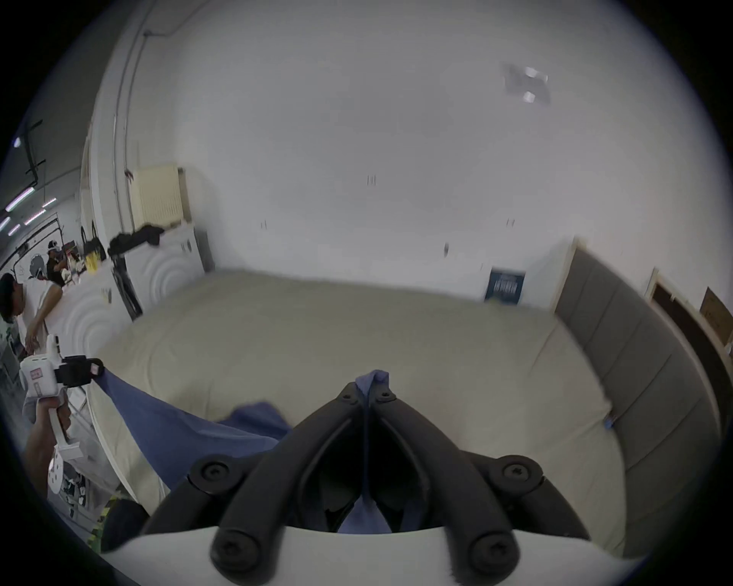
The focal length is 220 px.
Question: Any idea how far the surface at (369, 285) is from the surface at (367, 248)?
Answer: Around 17.2 cm.

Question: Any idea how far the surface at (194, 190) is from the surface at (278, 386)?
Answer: Around 157.0 cm.

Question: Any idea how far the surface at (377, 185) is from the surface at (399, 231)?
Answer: Around 22.3 cm.

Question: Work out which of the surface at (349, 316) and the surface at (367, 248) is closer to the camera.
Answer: The surface at (349, 316).

